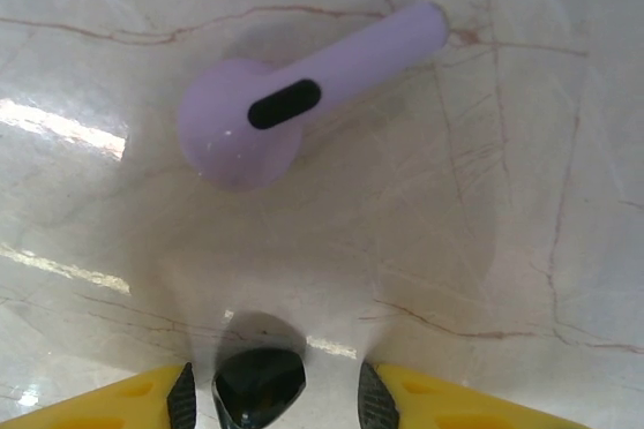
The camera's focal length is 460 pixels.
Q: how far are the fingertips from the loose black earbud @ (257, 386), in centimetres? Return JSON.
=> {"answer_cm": 1.1}
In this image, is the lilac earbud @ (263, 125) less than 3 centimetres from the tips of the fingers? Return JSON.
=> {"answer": false}
